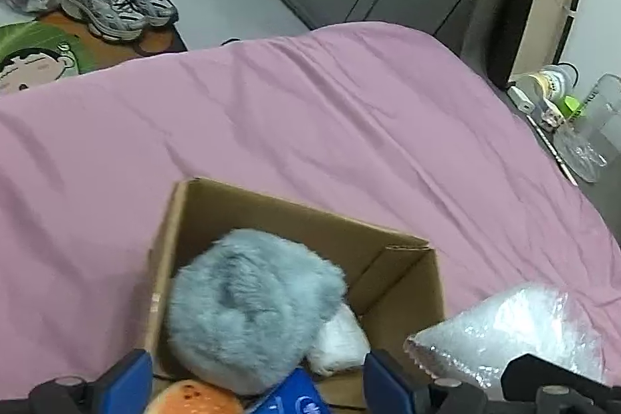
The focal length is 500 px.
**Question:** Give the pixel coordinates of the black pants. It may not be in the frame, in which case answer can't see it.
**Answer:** can't see it

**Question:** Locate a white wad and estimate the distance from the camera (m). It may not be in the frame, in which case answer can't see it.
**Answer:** column 338, row 342, 0.292 meters

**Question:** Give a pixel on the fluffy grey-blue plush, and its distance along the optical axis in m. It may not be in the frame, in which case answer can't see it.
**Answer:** column 251, row 309, 0.241 meters

